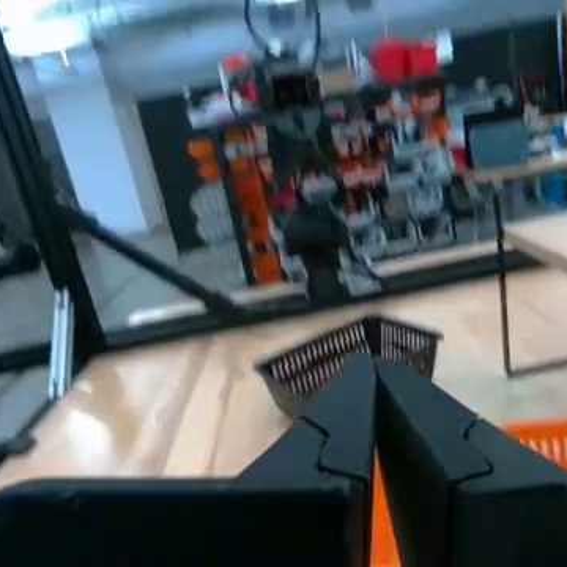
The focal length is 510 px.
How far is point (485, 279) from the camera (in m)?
0.744
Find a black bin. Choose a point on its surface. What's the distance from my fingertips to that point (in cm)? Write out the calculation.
Where the fingertips would meet: pixel (370, 372), depth ≈ 10.9 cm
Black bin: pixel (298, 370), depth ≈ 52.3 cm
Forward = object depth - fingertip depth = 52.3 - 10.9 = 41.4 cm
Right of the fingertips ≈ -3.4 cm
Down from the fingertips ≈ 6.8 cm
Straight-line distance = √(forward² + right² + down²) = √(41.4² + (-3.4)² + 6.8²) = 42.1 cm
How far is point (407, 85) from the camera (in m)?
2.173
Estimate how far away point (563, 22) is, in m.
3.539
